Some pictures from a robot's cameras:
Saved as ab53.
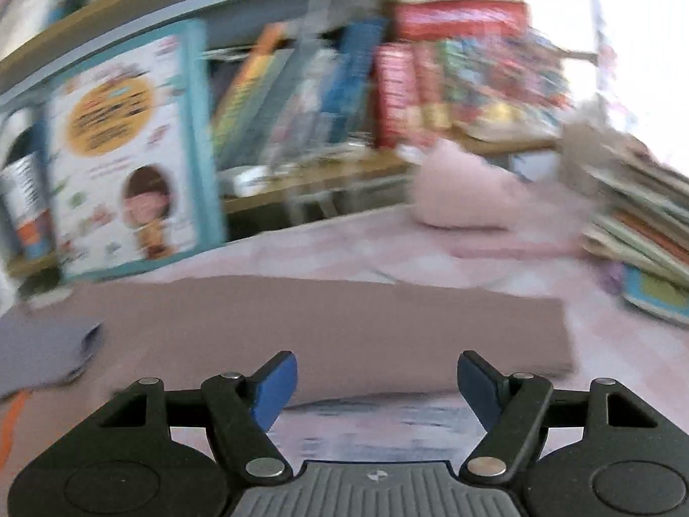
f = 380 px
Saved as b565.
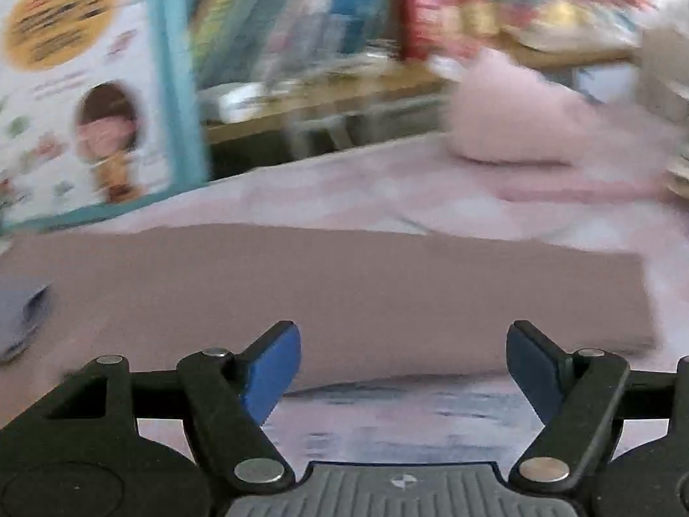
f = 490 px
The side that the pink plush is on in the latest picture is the right.
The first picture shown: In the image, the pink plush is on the right.
